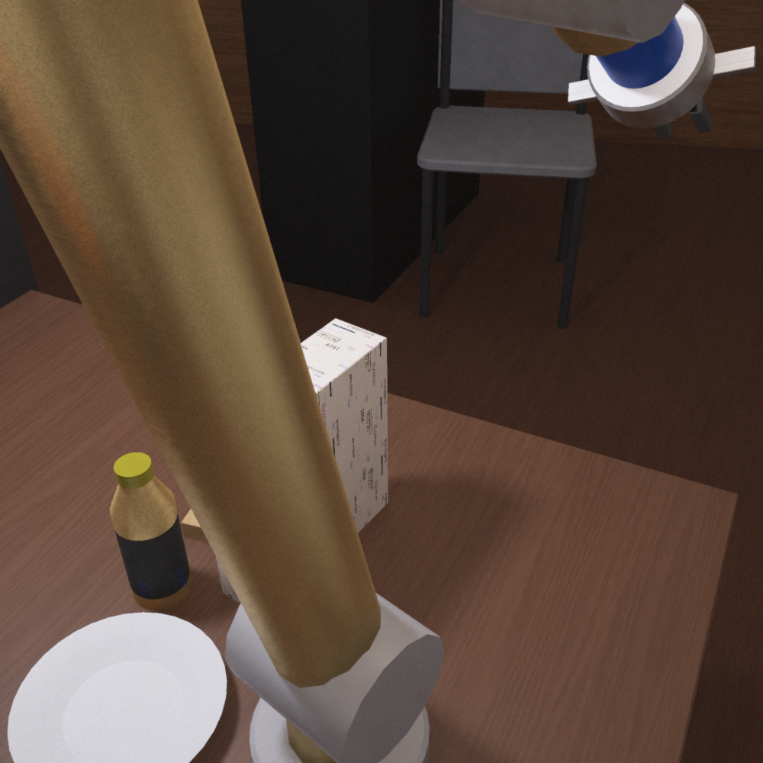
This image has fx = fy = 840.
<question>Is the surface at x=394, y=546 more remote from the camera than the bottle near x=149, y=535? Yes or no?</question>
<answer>yes</answer>
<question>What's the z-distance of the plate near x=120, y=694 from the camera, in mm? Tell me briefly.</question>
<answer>It's about 682 millimetres away.</answer>
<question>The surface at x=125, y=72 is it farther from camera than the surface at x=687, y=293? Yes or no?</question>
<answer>no</answer>
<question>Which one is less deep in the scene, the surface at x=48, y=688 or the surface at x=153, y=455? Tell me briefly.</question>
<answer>The surface at x=48, y=688 is closer.</answer>
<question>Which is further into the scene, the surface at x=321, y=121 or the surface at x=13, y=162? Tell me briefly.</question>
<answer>The surface at x=321, y=121 is deeper.</answer>
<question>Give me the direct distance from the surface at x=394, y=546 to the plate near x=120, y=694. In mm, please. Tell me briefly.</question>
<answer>Looks like 276 millimetres.</answer>
